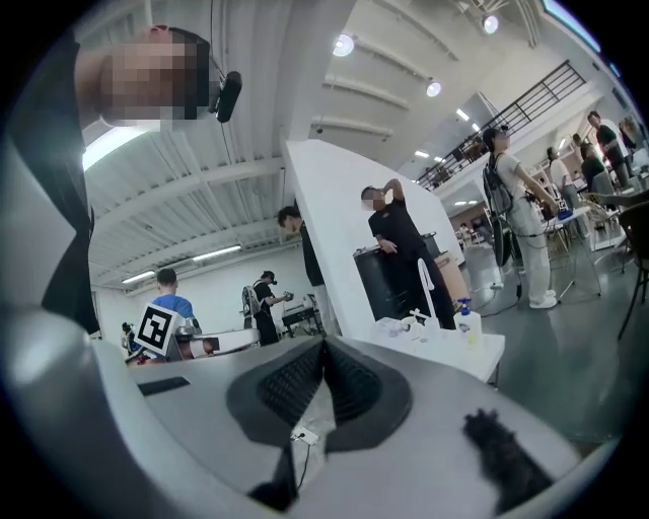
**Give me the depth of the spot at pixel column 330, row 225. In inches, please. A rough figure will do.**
About 49 inches.

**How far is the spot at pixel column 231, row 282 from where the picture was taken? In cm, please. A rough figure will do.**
It's roughly 385 centimetres from the lens.

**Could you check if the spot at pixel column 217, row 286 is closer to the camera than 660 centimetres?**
yes

